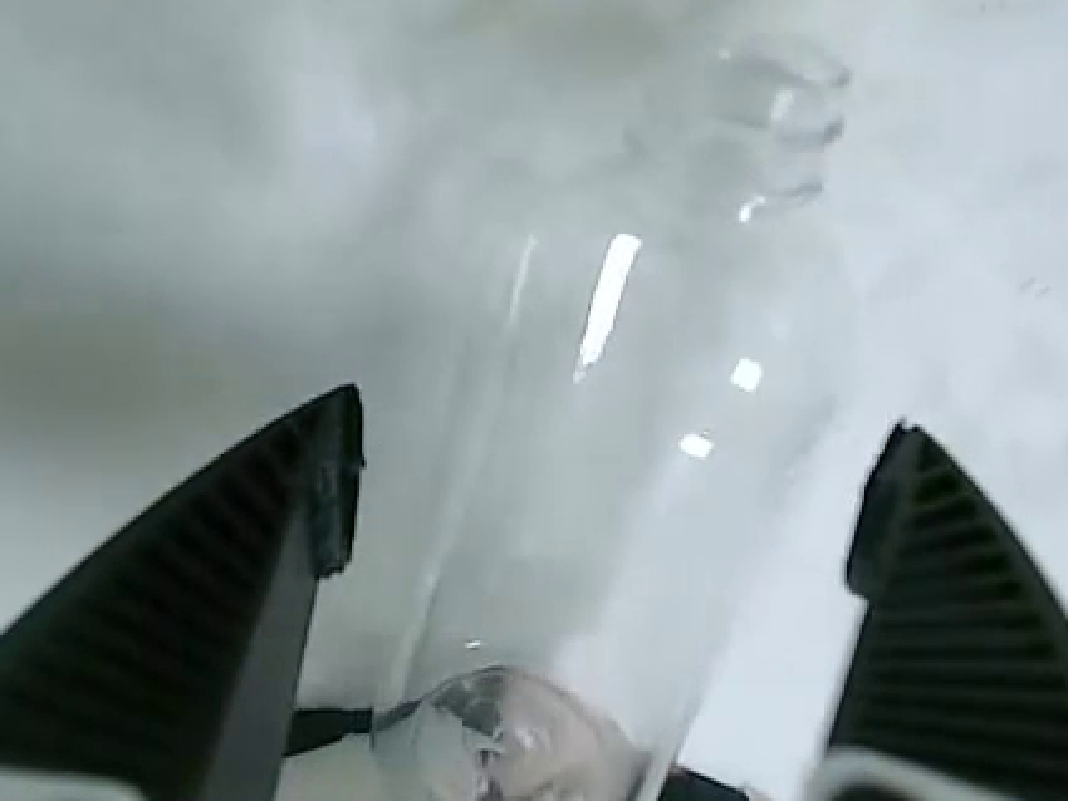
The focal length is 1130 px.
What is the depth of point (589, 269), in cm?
15.4
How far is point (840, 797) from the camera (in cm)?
7.8
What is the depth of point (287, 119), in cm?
14.6
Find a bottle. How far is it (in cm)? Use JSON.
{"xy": [654, 350], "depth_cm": 16.0}
